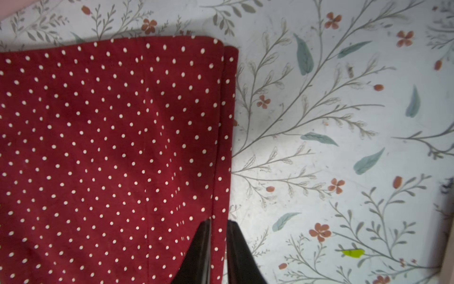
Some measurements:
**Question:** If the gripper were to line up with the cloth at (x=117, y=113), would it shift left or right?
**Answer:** Easy: left.

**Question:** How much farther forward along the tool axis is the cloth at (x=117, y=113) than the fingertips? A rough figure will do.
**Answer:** Roughly 0.10 metres.

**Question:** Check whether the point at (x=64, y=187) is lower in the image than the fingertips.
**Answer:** No.

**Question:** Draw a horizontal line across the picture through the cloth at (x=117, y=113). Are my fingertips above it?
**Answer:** No.

